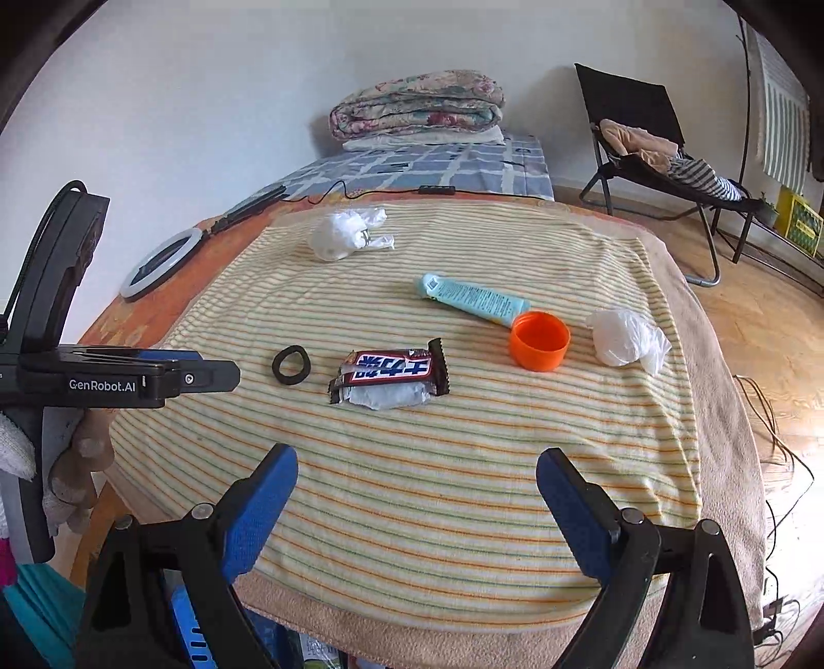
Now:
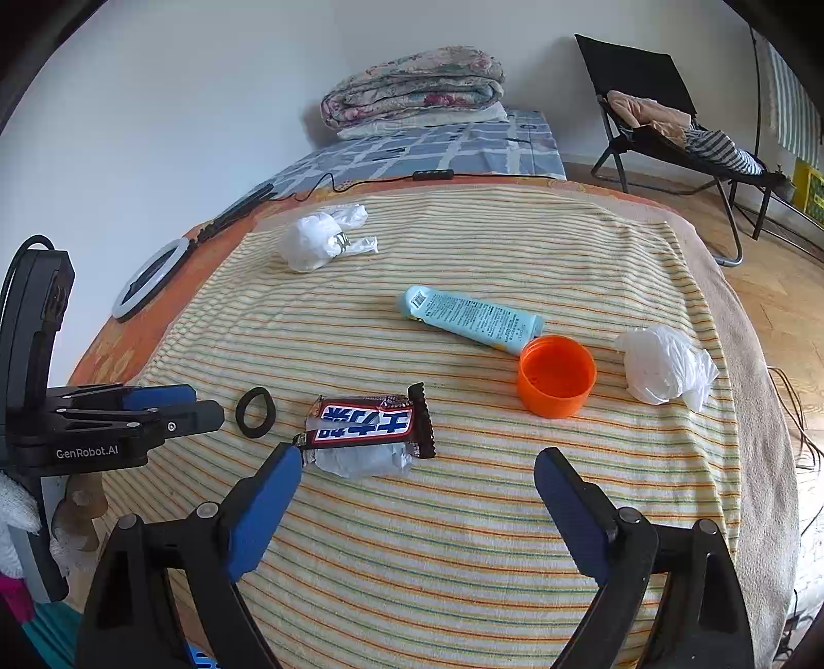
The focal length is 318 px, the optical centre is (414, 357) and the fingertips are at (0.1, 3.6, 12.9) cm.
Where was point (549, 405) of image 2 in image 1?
[535, 359]
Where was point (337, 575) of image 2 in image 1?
[368, 490]
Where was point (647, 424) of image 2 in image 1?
[612, 381]
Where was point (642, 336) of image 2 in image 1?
[606, 314]
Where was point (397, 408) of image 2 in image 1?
[419, 357]
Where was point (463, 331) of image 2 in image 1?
[468, 308]
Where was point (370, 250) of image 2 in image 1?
[388, 246]
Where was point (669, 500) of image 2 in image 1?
[634, 435]
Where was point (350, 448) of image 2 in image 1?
[380, 387]
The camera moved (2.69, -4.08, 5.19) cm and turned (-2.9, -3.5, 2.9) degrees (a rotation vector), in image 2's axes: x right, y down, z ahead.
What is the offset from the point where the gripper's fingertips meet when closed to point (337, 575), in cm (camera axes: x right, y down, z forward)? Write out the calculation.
Same point in image 1: (368, 490)
Lens distortion: too large to triangulate
Depth by eye ≈ 13.3 cm
Right of the camera ≈ -4.0 cm
Down from the camera ≈ 11.3 cm
From the fingertips = (right, down, depth) − fingertips = (-4.0, 11.3, 13.3) − (0.1, 3.6, 12.9) = (-4.1, 7.7, 0.4) cm
Would closing now pinch that exact spot? no
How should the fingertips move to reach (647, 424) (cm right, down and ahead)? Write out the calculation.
Same point in image 1: (612, 381)
Lens distortion: too large to triangulate
Depth by eye ≈ 15.1 cm
Right of the camera ≈ 14.1 cm
Down from the camera ≈ 4.1 cm
From the fingertips = (right, down, depth) − fingertips = (14.1, 4.1, 15.1) − (0.1, 3.6, 12.9) = (14.0, 0.5, 2.2) cm
Would closing now pinch that exact spot? no
